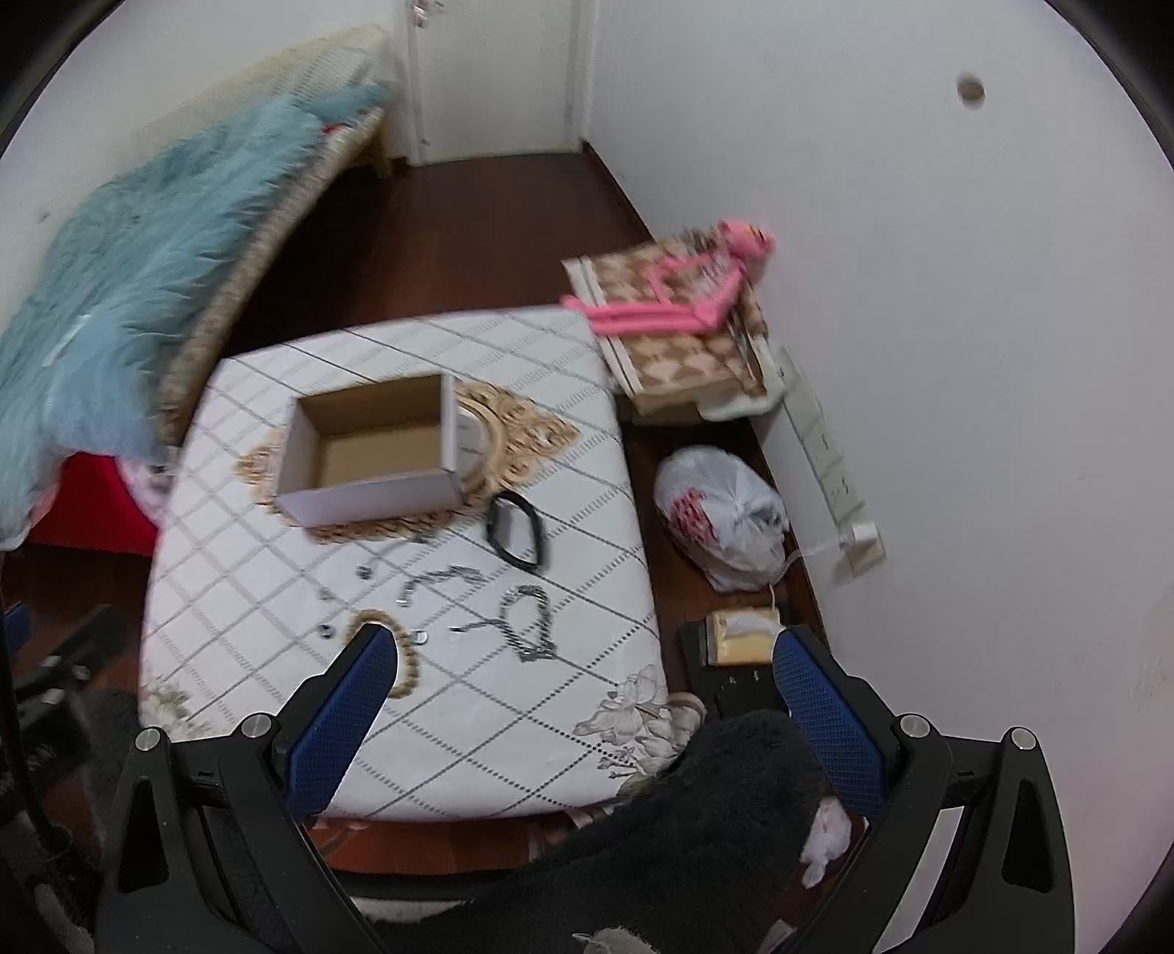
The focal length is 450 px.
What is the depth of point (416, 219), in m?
1.496
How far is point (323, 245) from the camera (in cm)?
139.9
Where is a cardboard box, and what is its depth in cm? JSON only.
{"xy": [368, 452], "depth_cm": 44.3}
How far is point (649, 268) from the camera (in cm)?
94.1
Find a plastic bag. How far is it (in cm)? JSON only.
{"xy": [723, 514], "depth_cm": 73.6}
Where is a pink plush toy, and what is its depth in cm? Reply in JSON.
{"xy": [743, 246], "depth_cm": 73.8}
